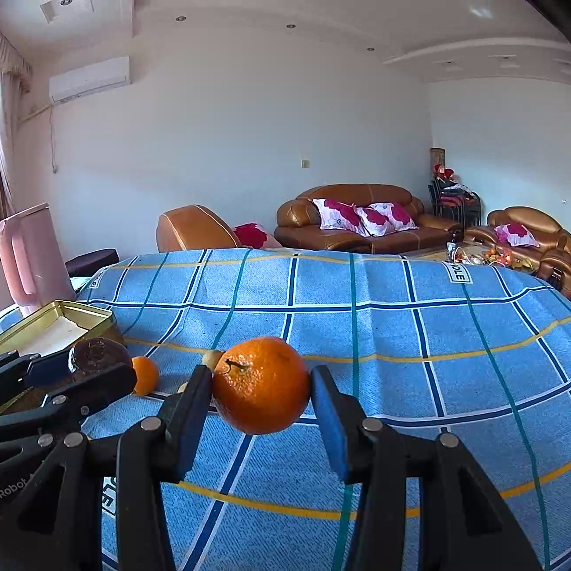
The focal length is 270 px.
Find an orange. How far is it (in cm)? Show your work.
Position in the image: (262, 379)
Opposite edges: (215, 399), (308, 372)
Apparent size = √((308 - 215)² + (399 - 372)²) = 97 px
Actual size ≈ 4.2 cm
Depth = focal length × actual size / apparent size = 270 × 4.2 / 97 = 11.7 cm
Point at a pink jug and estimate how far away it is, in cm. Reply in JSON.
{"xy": [37, 278], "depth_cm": 38.4}
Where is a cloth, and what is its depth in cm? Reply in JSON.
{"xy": [432, 353], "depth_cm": 23.1}
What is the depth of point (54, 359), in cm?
12.7
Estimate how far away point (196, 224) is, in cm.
135.2
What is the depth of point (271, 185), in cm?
259.6
